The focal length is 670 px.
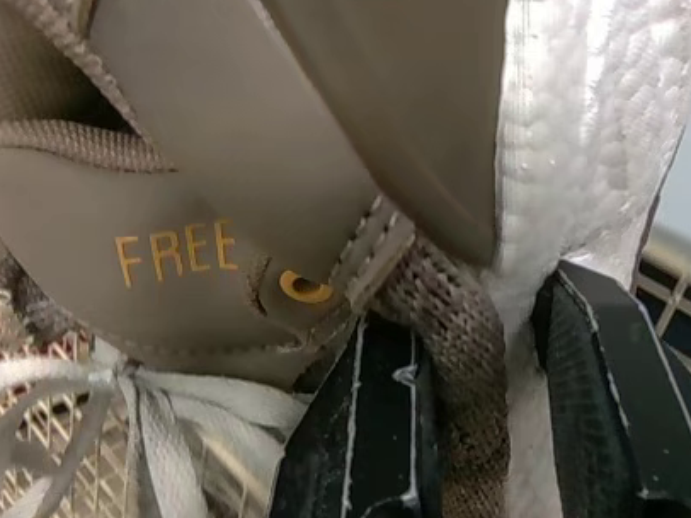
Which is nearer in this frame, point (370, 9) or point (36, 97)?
point (370, 9)

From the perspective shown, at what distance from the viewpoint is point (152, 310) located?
0.10 m

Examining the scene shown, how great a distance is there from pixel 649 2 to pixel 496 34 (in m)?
0.02

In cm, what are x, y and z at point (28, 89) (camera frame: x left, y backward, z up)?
(4.5, -9.8, 2.4)

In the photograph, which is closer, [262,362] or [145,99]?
[145,99]

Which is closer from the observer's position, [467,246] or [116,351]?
[467,246]

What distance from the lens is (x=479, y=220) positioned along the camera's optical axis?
0.247 feet

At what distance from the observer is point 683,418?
6.4 cm

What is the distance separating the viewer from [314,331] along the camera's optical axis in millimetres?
94

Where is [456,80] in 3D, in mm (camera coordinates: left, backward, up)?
(-12, -68, 19)

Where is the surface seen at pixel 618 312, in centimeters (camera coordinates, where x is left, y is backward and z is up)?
(-3.1, -7.3, -0.6)

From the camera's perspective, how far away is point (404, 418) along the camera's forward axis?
0.220 feet

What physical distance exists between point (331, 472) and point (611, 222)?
0.168 feet

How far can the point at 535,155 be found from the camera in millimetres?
73

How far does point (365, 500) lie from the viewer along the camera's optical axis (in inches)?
2.47

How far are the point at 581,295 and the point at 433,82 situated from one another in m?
0.03

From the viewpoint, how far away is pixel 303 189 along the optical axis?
0.07 metres

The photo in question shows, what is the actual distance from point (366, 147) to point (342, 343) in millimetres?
36

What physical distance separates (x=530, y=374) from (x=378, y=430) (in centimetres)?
3.3

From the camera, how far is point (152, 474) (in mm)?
123
